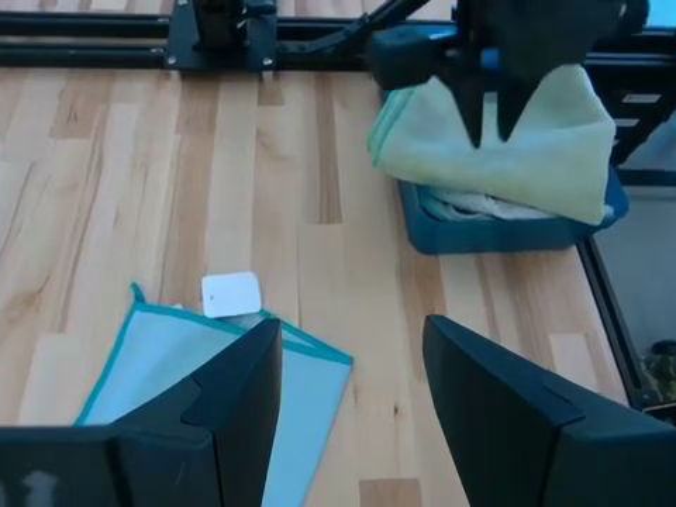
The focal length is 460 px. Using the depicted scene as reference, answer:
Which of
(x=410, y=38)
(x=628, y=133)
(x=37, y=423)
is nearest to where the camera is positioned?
(x=410, y=38)

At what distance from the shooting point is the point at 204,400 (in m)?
0.06

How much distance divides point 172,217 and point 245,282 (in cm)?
10.6

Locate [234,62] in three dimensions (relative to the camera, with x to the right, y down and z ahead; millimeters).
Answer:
(-118, -216, 510)

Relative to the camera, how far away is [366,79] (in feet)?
1.81

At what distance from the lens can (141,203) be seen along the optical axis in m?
0.44

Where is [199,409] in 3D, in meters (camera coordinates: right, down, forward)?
(-0.019, 0.022, 0.062)

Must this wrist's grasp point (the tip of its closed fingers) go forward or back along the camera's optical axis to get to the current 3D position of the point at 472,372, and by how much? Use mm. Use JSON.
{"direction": "back", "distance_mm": 28}

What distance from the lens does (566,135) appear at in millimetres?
403

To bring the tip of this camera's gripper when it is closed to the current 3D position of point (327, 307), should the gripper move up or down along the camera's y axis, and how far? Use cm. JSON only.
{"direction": "down", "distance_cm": 2.8}

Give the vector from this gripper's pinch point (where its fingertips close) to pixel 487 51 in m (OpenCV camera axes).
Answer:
(0.101, -0.161, 0.216)

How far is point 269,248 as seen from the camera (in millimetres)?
427

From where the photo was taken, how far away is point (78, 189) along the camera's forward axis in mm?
437

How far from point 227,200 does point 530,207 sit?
27.7 centimetres

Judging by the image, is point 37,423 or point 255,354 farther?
point 37,423

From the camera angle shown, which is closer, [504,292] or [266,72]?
[504,292]

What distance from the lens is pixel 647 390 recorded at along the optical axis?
39.4 cm

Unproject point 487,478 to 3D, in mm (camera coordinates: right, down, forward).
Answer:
(25, 38, 78)

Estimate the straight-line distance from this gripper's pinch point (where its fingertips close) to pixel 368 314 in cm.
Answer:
29.9

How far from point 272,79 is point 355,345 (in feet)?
1.09

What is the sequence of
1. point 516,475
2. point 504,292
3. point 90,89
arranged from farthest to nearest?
point 90,89
point 504,292
point 516,475

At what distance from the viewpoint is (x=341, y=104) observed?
52.7cm

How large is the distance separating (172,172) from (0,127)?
0.20 meters

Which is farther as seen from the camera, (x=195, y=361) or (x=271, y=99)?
(x=271, y=99)

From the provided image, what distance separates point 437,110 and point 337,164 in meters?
0.12

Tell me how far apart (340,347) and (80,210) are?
0.923 feet

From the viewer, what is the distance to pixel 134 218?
42.7 centimetres
